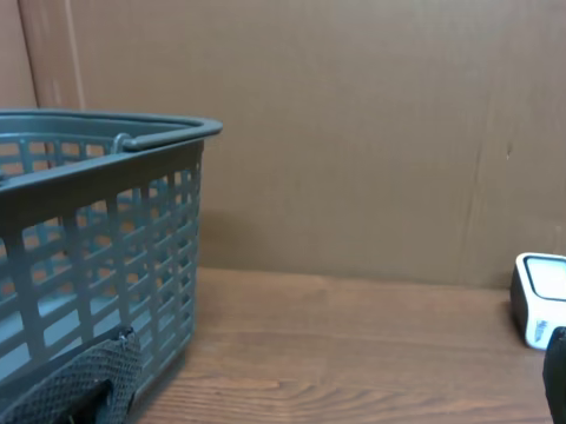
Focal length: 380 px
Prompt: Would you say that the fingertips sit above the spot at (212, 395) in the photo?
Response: Yes.

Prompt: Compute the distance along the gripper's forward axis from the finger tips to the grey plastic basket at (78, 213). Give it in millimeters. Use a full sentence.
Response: Ignoring sideways offset, the grey plastic basket at (78, 213) is ahead of the fingertips along the gripper's axis by 150 mm.

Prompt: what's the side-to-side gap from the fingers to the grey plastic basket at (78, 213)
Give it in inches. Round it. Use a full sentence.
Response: The sideways correction needed to align the end effector with the grey plastic basket at (78, 213) is 7 in left.

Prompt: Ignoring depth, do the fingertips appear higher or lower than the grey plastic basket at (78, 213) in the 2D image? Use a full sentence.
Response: In the 2D image, the fingertips appear lower than the grey plastic basket at (78, 213).

